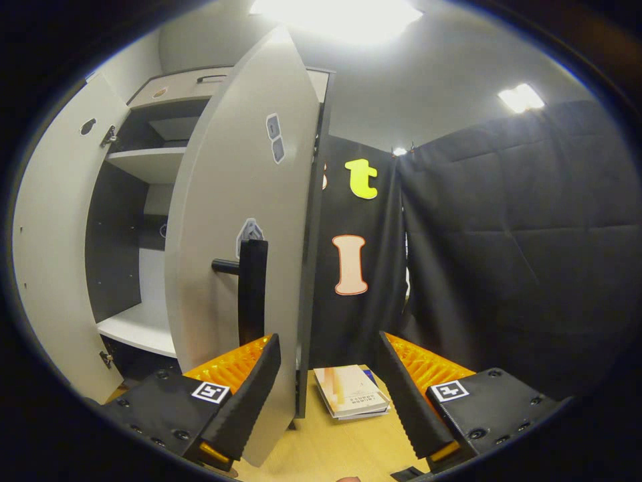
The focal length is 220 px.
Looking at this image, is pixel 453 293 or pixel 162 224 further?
pixel 453 293

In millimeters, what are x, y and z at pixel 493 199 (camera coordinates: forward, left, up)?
(601, -655, 184)

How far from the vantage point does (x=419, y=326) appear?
0.908 m

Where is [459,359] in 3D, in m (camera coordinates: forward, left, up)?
(0.627, -0.584, -0.563)

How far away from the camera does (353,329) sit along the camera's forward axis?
908 mm

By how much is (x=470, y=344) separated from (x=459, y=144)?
3.307ft

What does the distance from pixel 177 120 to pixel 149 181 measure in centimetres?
22.8

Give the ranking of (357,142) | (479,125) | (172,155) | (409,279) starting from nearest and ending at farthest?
(172,155) → (479,125) → (409,279) → (357,142)

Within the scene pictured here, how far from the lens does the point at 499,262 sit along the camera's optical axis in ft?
1.861

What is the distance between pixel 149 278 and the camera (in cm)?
52.5

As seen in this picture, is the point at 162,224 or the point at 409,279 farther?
the point at 409,279

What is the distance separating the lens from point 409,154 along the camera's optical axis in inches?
42.11

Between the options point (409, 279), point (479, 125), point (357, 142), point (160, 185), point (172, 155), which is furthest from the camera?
point (357, 142)

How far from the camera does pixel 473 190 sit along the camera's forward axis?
693 mm

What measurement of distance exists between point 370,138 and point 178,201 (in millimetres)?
1405

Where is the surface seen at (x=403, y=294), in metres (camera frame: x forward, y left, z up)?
(1.028, -0.434, -0.321)

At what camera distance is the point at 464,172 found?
73.4cm

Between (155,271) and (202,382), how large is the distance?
68.0 cm

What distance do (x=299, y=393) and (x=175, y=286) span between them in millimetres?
377

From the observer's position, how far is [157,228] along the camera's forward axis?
1.761ft

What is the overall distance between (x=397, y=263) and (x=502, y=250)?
21.70 inches

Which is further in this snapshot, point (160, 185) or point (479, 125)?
point (479, 125)

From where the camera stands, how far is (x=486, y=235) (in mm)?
629
